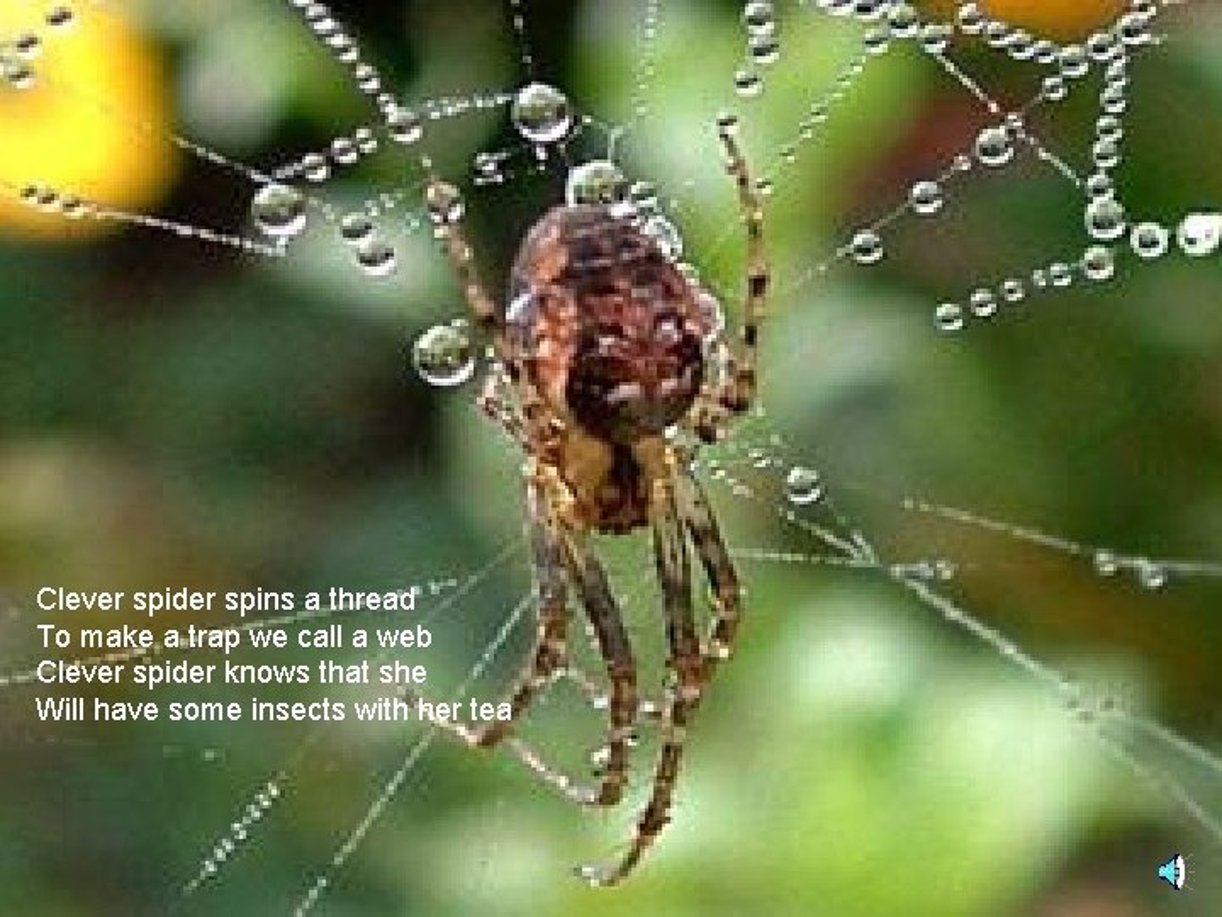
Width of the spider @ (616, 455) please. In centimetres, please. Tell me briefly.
That'd be about 0.5 centimeters.
